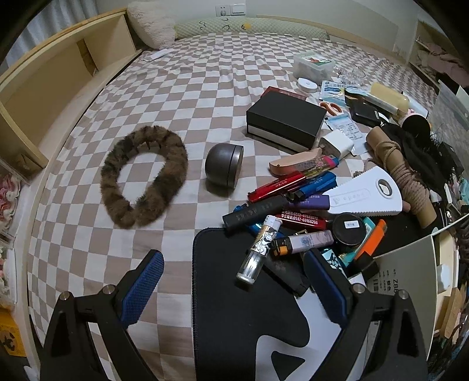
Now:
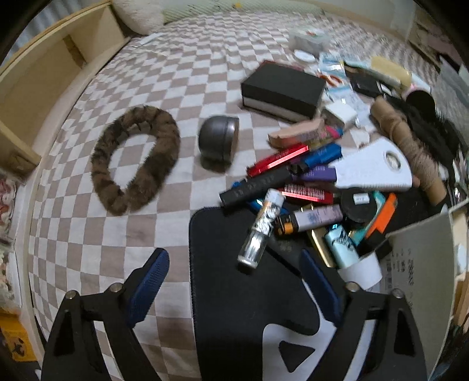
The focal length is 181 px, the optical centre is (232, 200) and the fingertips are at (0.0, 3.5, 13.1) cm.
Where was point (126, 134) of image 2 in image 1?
[136, 151]
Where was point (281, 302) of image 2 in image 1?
[275, 316]
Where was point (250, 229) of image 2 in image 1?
[249, 250]
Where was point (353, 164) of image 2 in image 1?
[346, 192]
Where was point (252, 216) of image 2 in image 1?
[251, 238]
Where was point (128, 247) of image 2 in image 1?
[134, 259]
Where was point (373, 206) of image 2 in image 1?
[362, 231]
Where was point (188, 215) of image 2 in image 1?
[193, 234]
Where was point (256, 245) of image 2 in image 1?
[254, 264]
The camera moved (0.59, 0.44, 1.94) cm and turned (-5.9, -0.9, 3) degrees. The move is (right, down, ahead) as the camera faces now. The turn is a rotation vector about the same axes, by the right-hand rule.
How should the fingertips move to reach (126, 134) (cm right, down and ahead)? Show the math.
In image 1: (136, 151)
Lens distortion: too large to triangulate
Depth by eye ≈ 24.0 cm
Right of the camera ≈ -17.2 cm
Down from the camera ≈ -10.7 cm
From the fingertips = (right, down, depth) − fingertips = (-17.2, -10.7, 24.0) − (0.0, 3.5, 13.1) = (-17.2, -14.2, 10.9) cm
Between the fingers? no
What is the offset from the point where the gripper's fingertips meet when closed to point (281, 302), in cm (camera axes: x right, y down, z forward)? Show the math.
In image 1: (275, 316)
Lens distortion: too large to triangulate
Depth by eye ≈ 14.7 cm
Right of the camera ≈ 4.6 cm
Down from the camera ≈ 9.6 cm
From the fingertips = (right, down, depth) − fingertips = (4.6, 9.6, 14.7) − (0.0, 3.5, 13.1) = (4.6, 6.1, 1.6) cm
Between the fingers? no
